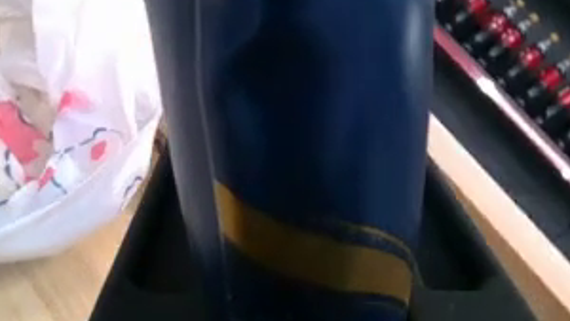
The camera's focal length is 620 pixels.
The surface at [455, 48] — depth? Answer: About 215.8 cm
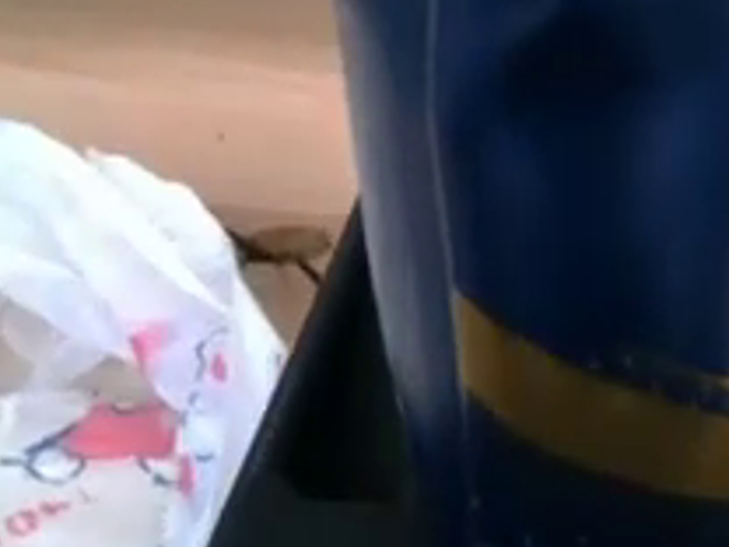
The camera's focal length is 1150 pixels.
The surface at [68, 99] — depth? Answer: About 68.6 cm
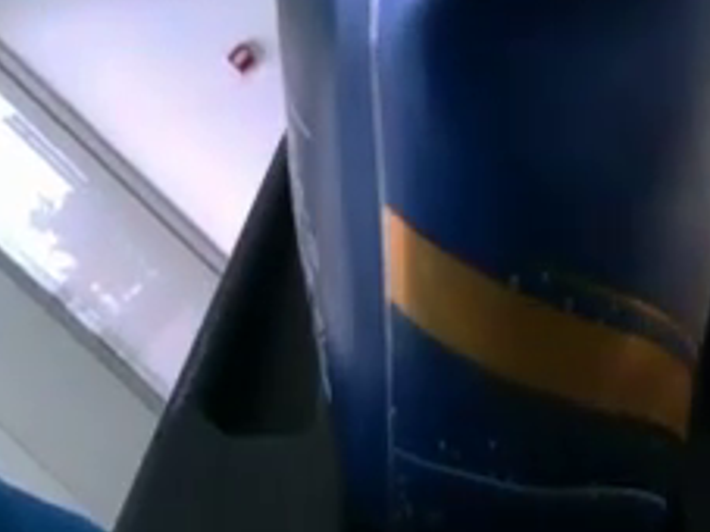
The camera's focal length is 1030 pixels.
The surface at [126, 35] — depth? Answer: About 357.3 cm
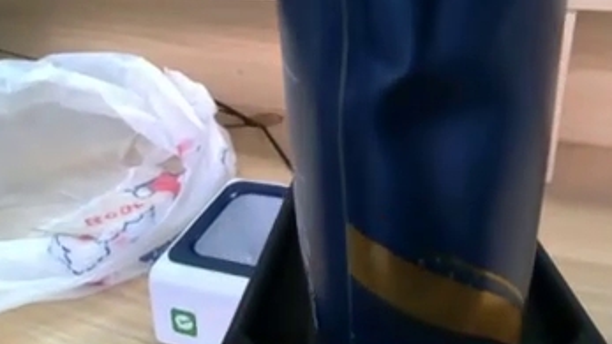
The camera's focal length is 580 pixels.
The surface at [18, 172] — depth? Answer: About 60.4 cm
